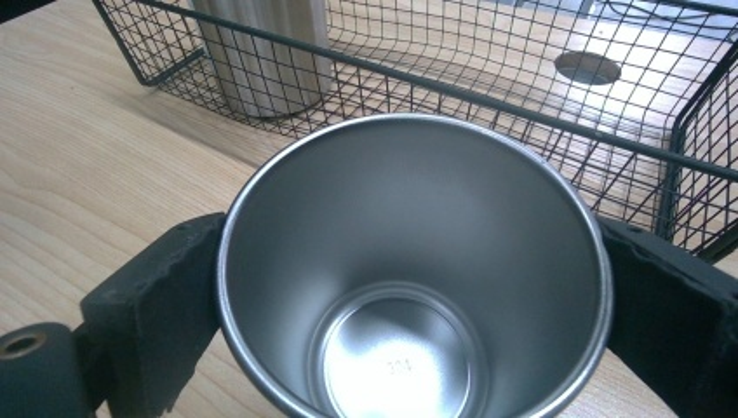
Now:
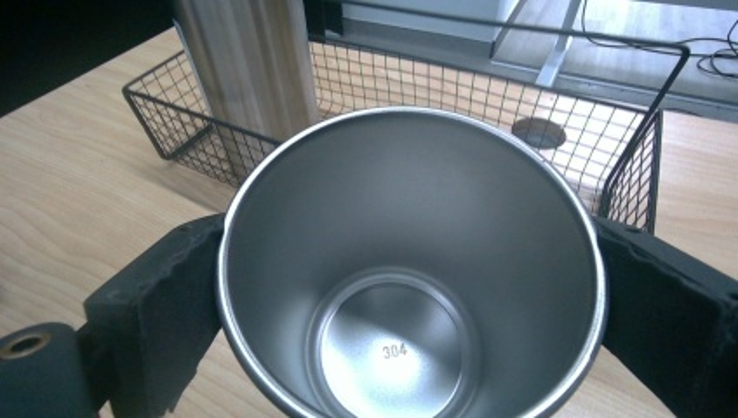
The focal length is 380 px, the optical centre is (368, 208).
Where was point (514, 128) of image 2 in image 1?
[560, 64]
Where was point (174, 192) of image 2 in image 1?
[155, 122]
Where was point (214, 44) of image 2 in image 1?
out of view
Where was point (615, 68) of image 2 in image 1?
hidden
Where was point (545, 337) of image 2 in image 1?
on the gripper
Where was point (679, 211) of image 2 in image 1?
out of view
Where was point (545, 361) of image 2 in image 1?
on the gripper
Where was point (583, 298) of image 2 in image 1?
on the gripper
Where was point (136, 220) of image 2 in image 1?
[107, 151]
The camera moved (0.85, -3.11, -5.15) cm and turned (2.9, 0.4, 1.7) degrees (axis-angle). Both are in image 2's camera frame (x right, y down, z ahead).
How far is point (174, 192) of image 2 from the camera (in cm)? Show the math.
Same point in image 1: (155, 122)
Lens distortion: small
Corrected for the turn = (155, 122) rotated by (-2.9, -0.4, -1.7) degrees = (151, 148)
Shift in y = 148 - 192 = -44 px
Pixels from centre = 148 - 208 = -60 px
Depth = (focal length · move down - pixels from centre · move ahead) / shift = (380 · (-3.11) - (-60) · (-5.15)) / (-44) = (-1181.8 - 309) / (-44) = -1490.8 / (-44) = 33.9 cm
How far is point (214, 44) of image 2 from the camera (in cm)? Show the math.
Same point in image 1: out of view, so can't triangulate
Depth by eye ≈ 23.8 cm
